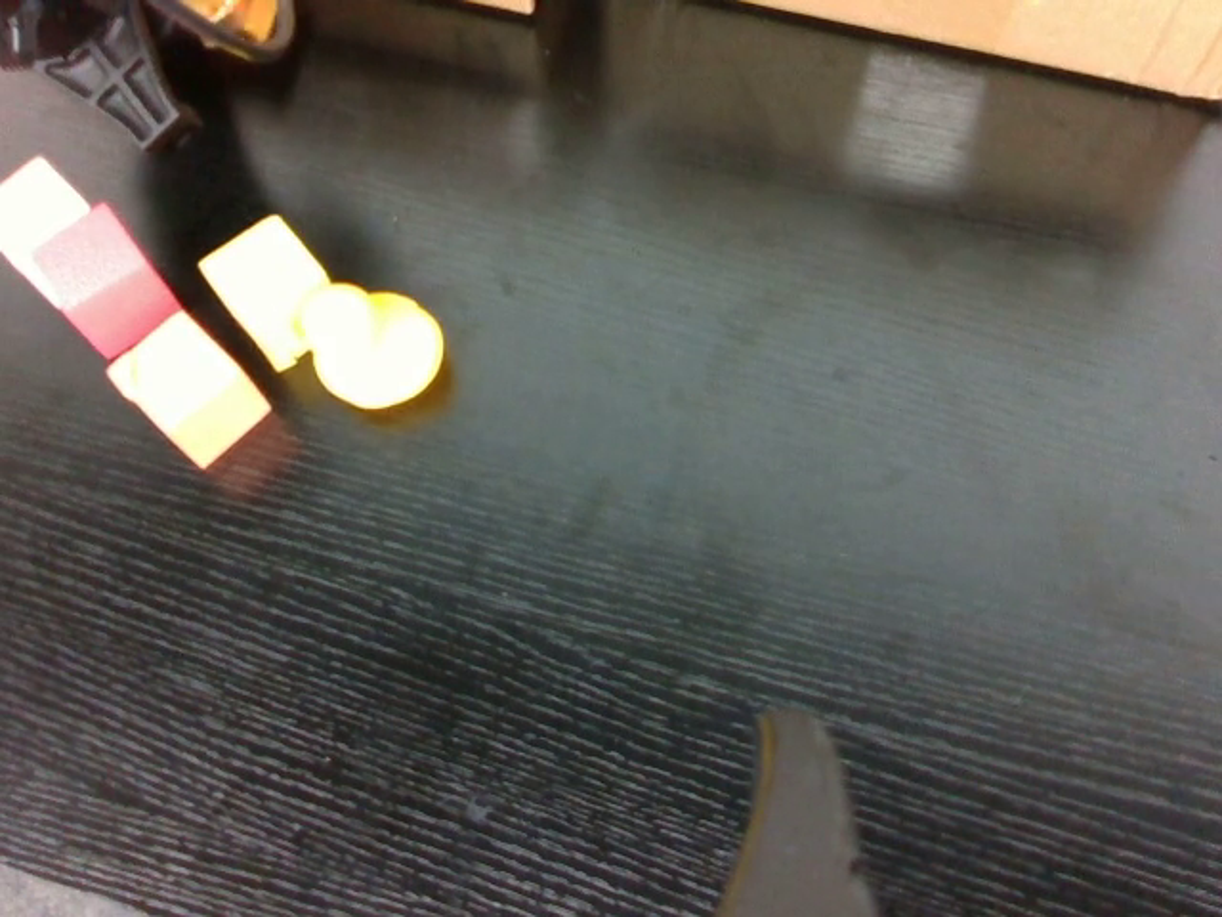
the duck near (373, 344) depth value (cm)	43.8
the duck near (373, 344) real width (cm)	5.1
